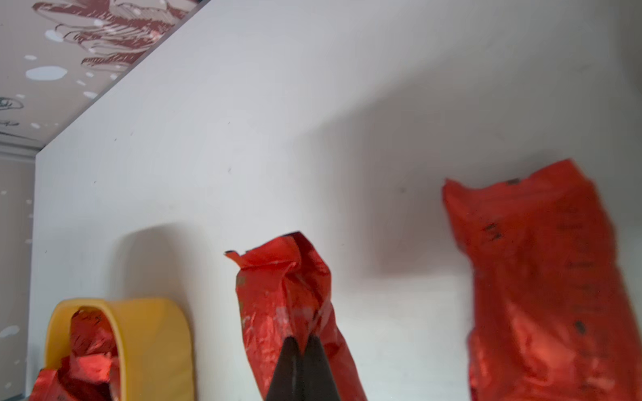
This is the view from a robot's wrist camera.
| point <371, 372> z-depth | 17cm |
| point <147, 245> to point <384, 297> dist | 26cm |
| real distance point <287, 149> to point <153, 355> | 18cm |
